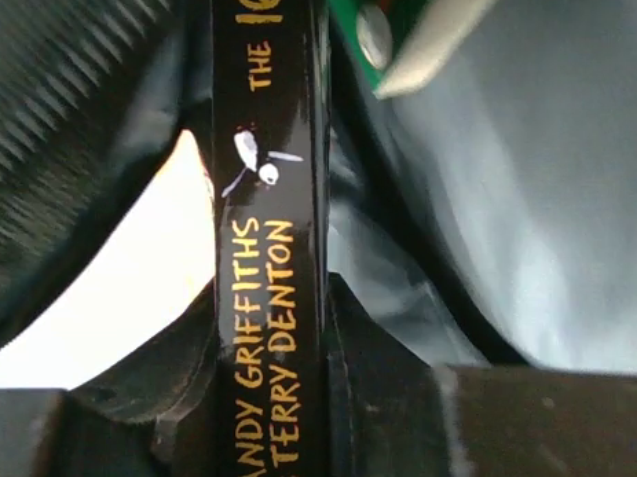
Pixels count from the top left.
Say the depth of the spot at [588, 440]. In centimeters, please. 3.4 cm
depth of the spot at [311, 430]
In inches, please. 3.8 in
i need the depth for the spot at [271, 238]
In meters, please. 0.093 m
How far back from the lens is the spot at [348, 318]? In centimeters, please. 11.0 cm
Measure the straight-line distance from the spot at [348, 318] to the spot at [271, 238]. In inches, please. 1.0 in
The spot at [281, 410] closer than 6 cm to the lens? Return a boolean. false
